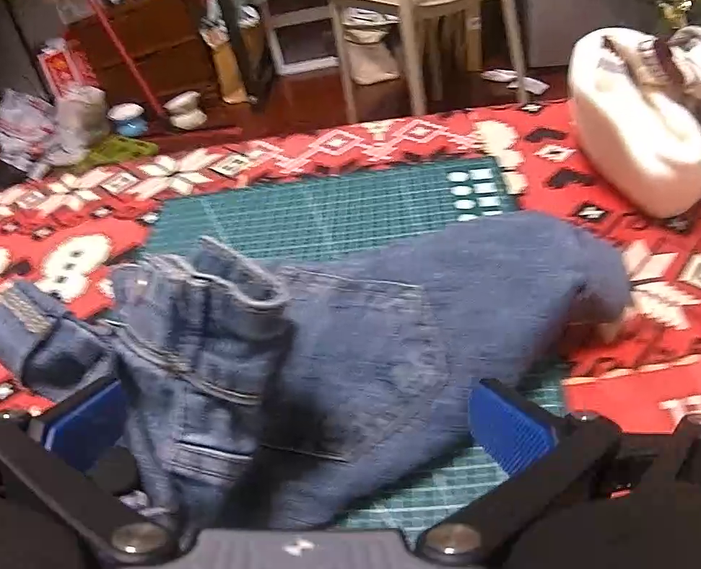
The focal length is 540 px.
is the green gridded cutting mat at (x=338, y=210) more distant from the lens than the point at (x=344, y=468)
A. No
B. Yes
B
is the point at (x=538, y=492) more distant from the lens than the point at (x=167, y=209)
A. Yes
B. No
B
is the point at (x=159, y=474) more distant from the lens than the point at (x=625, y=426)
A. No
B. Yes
A
